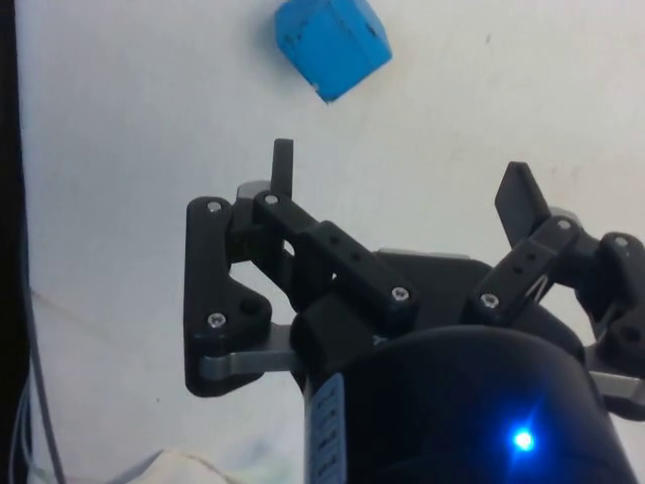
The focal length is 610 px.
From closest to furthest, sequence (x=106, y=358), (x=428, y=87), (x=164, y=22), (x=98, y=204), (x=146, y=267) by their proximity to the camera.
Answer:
(x=164, y=22) < (x=428, y=87) < (x=98, y=204) < (x=146, y=267) < (x=106, y=358)

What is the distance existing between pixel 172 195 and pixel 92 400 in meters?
0.277

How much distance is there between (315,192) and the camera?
0.481 meters

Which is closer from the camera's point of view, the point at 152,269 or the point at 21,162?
the point at 21,162

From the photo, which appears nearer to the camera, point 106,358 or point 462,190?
point 462,190

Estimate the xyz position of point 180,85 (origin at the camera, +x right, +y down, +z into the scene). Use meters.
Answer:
(-0.098, -0.115, 0.421)

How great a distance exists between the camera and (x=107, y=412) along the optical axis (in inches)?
25.38

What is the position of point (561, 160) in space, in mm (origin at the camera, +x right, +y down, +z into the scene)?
(183, -71, 475)

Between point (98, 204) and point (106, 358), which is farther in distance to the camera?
point (106, 358)

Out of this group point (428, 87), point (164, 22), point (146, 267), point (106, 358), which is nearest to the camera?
point (164, 22)

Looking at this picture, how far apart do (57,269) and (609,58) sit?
0.455 m

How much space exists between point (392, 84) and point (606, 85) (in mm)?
152

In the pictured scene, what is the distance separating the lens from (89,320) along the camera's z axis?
0.558 meters

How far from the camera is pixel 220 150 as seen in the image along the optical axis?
0.454 metres

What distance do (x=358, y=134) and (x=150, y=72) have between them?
150 millimetres

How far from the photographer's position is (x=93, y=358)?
0.591 m

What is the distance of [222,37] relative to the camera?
402mm

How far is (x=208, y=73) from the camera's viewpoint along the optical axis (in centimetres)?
41.6

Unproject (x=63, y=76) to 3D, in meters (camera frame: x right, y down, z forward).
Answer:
(-0.174, -0.118, 0.414)

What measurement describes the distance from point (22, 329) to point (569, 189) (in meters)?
0.489

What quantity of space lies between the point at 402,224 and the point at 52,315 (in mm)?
320

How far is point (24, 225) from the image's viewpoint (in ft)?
1.607

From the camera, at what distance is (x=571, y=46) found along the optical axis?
417 millimetres
